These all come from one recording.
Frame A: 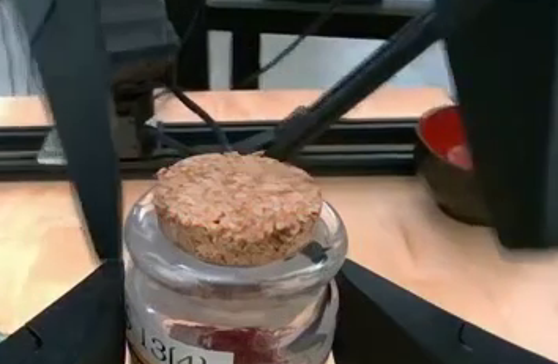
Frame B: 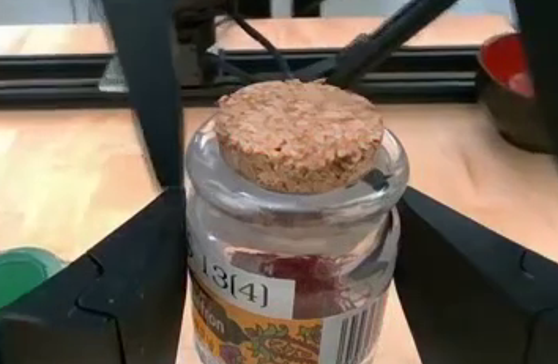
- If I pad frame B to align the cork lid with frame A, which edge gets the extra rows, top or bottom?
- Top.
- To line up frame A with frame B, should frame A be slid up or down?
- Up.
